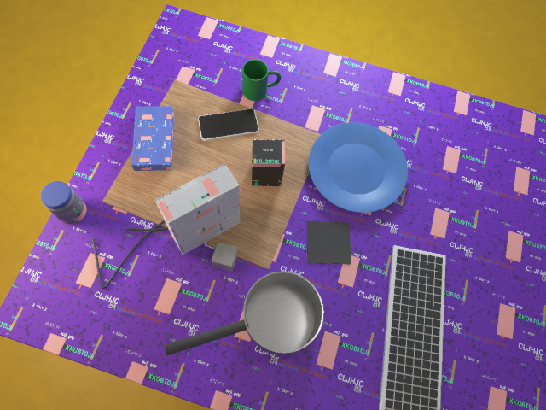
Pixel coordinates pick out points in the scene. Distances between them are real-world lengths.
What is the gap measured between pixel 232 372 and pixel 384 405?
0.334m

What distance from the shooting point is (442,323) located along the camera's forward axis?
1046 millimetres

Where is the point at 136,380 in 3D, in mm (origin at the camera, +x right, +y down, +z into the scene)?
(-295, 377, 975)

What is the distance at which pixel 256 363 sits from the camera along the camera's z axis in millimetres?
1003

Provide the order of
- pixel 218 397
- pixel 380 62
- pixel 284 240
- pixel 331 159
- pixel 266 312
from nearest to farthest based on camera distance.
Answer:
1. pixel 218 397
2. pixel 266 312
3. pixel 284 240
4. pixel 331 159
5. pixel 380 62

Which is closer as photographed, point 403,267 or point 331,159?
point 403,267

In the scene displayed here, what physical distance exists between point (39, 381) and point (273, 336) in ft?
3.517

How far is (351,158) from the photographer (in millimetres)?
1204

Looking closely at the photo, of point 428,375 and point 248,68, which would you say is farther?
point 248,68

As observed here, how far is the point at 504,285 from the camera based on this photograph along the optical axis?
110.3 centimetres

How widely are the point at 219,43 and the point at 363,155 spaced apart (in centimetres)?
53.8

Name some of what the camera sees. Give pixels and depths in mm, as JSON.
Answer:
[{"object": "jar", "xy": [63, 202], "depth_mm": 999}, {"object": "box", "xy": [201, 208], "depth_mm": 908}, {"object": "mug", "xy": [257, 86], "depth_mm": 1202}]

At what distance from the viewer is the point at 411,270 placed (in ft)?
3.574

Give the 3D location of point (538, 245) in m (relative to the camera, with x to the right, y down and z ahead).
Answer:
(0.674, 0.103, 1.148)

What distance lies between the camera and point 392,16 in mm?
2357

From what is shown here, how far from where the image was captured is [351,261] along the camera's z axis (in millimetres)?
1101

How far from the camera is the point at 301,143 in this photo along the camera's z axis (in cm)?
121.7

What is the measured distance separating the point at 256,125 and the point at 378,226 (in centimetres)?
41.9
